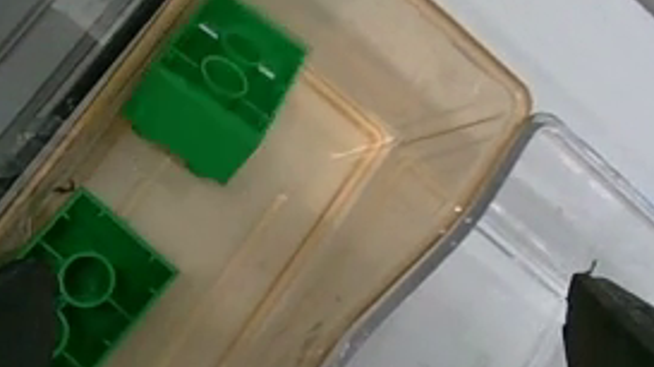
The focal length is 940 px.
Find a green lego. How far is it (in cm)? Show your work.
Position in the image: (207, 99)
Opposite edges: (172, 152), (265, 18)
Size in pixels = sqrt((265 - 172)^2 + (152 - 18)^2) = 163 px
Actual size: about 4.3 cm
Depth = focal length * actual size / size in pixels = 940 * 4.3 / 163 = 24.8 cm
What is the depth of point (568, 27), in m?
0.308
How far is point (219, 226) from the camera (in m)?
0.259
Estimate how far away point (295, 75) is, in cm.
27.0
